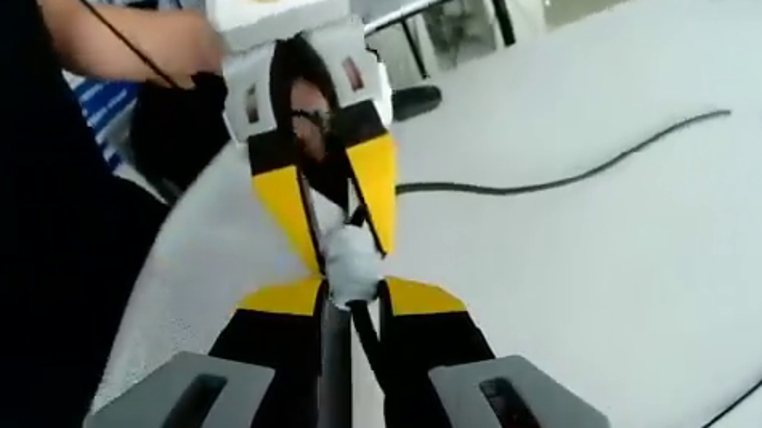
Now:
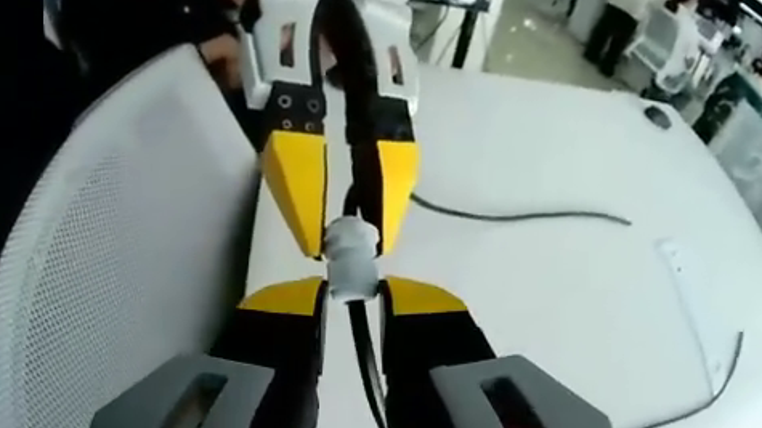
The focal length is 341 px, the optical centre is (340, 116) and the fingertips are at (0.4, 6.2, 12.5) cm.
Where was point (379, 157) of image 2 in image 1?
[351, 164]
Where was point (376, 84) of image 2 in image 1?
[336, 99]
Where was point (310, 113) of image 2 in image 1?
[284, 150]
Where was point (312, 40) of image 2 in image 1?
[276, 90]
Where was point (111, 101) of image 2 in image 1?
[181, 208]
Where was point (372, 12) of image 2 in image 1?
[320, 38]
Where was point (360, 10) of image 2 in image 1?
[311, 43]
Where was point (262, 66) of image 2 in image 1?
[236, 131]
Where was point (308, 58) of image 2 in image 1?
[271, 106]
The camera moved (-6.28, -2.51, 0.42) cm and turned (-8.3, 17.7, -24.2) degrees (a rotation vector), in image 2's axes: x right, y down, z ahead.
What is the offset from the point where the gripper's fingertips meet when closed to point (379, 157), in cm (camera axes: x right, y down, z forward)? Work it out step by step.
Match in image 1: (351, 164)
Lens distortion: small
Corrected for the turn = (351, 164) rotated by (8.3, -17.7, 24.2) degrees = (235, 94)
Parallax in x = 235 − 379 = -144 px
Pixels from centre = 235 − 340 = -105 px
Depth = (focal length × move right − pixels from centre × move ahead) / parallax = (341 × (-6.28) − (-105) × 0.42) / (-144) = (-2141.48 − (-44.1)) / (-144) = -2097.38 / (-144) = 14.6 cm
Right of the camera = (x − centre x) × depth / focal length = (379 − 340) × 14.6 / 341 = 1.7 cm
Down from the camera = (y − centre y) × depth / focal length = (157 − 116) × 14.6 / 341 = 1.8 cm
Offset = (right, down, depth) − fingertips = (1.7, 1.8, 14.6) − (0.4, 6.2, 12.5) = (1.3, -4.4, 2.1) cm
Is that point where the fingertips would close? no
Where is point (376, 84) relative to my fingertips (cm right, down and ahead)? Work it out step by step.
Match in image 1: (336, 99)
Lens distortion: small
Corrected for the turn = (336, 99) rotated by (8.3, -17.7, 24.2) degrees = (248, 25)
Parallax in x = 248 − 376 = -128 px
Pixels from centre = 248 − 340 = -92 px
Depth = (focal length × move right − pixels from centre × move ahead) / parallax = (341 × (-6.28) − (-92) × 0.42) / (-128) = (-2141.48 − (-38.64)) / (-128) = -2102.84 / (-128) = 16.4 cm
Right of the camera = (x − centre x) × depth / focal length = (376 − 340) × 16.4 / 341 = 1.7 cm
Down from the camera = (y − centre y) × depth / focal length = (84 − 116) × 16.4 / 341 = -1.5 cm
Offset = (right, down, depth) − fingertips = (1.7, -1.5, 16.4) − (0.4, 6.2, 12.5) = (1.3, -7.7, 3.9) cm
Is that point where the fingertips would close? no
